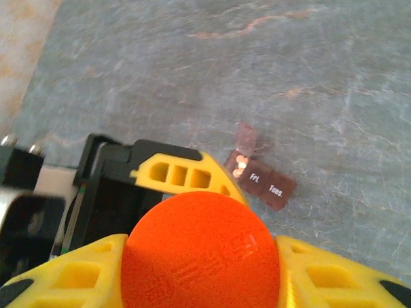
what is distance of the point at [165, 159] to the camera approximately 14.6 centimeters
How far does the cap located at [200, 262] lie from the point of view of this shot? approximately 7.5 centimeters
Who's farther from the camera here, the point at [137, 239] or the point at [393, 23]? the point at [393, 23]
